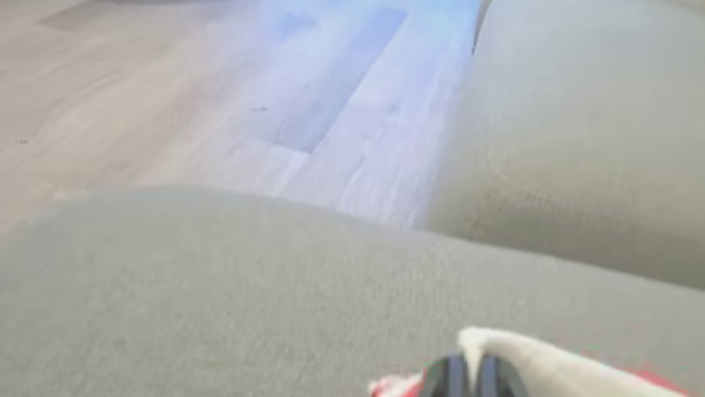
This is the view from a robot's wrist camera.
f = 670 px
Question: In this picture, how far from the camera is pixel <646, 35>? Don't use digits.
Answer: one hundred seven centimetres

Question: Find the depth of pixel <682, 323>. Don't use digits.
Answer: thirty-seven centimetres

Question: Pixel <682, 323> to pixel <327, 151>, how far? Don't use digits.
Answer: one hundred four centimetres

